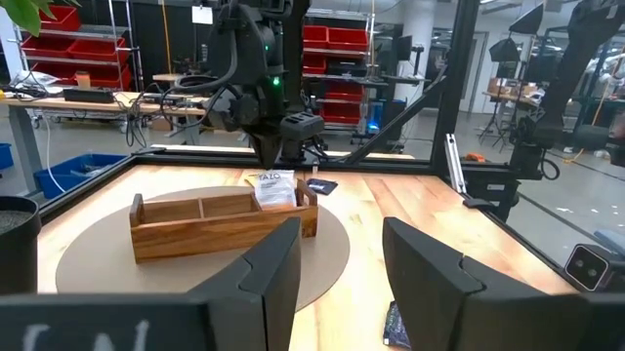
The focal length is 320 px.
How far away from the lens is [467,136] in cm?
399.8

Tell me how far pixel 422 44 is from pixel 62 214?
431.8 cm

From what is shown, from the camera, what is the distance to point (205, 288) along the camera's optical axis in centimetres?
6.1

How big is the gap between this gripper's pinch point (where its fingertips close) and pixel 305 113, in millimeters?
324

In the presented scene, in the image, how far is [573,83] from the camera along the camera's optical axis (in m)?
0.730

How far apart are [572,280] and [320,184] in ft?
1.428

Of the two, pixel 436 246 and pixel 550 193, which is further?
pixel 550 193

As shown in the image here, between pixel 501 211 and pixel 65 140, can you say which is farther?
pixel 65 140

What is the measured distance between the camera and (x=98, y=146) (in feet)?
10.078

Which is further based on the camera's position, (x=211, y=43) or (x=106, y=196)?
(x=106, y=196)

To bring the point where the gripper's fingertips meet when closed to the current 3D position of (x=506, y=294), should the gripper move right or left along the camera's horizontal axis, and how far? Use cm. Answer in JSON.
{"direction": "right", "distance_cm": 2.4}

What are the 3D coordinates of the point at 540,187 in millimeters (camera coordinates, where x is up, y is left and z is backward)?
(-95, -2331, -3242)

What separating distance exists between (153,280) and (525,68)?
461.2cm

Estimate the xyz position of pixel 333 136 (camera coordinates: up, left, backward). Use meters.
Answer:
(0.525, -0.232, -4.009)

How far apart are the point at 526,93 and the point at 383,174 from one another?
13.097 feet

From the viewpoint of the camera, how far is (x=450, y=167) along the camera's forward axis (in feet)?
2.384

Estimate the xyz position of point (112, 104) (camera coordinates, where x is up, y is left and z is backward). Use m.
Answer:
(0.437, 1.198, -1.857)

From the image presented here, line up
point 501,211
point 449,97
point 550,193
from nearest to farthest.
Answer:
1. point 449,97
2. point 501,211
3. point 550,193

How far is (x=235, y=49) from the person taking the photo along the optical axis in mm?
324

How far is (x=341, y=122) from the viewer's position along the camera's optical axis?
13.140 ft

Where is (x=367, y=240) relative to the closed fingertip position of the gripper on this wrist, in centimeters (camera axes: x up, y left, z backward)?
(-7.4, -6.9, -36.6)

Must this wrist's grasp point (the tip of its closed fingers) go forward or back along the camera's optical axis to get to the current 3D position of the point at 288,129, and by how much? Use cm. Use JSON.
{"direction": "forward", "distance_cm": 28.1}

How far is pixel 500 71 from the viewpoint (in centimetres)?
398.1

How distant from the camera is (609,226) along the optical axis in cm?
248.1

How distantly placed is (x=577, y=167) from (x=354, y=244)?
16.194 feet

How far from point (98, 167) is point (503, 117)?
4.509 meters

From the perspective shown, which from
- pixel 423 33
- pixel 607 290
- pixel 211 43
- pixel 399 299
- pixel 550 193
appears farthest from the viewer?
pixel 423 33
